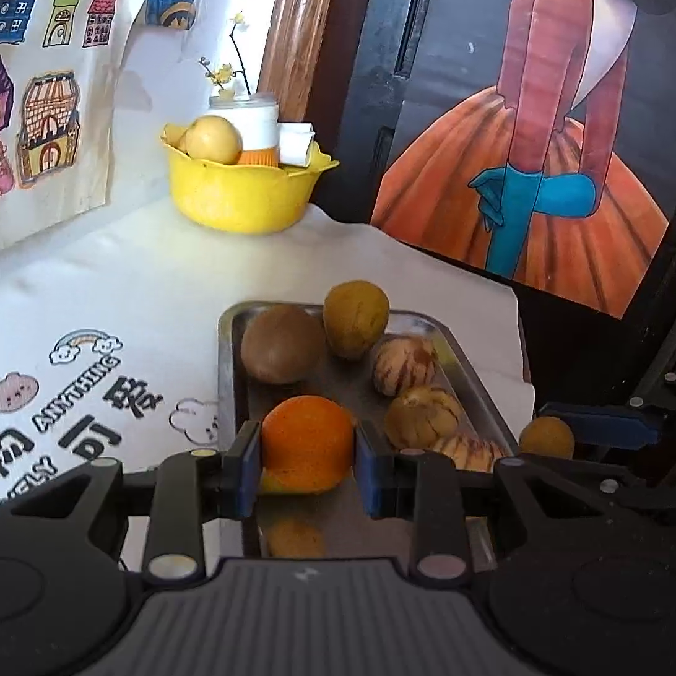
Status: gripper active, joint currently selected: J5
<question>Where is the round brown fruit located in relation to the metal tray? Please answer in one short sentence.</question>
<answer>The round brown fruit is on the metal tray.</answer>
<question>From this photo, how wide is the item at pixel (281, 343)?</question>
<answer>roughly 2.4 in</answer>
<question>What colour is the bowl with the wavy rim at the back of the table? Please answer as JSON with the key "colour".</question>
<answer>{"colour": "yellow"}</answer>
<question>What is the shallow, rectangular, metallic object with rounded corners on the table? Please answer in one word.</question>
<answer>Tray</answer>
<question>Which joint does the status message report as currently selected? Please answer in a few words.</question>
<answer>Joint J5</answer>
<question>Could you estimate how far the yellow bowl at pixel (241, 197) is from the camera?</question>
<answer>roughly 18.5 in</answer>
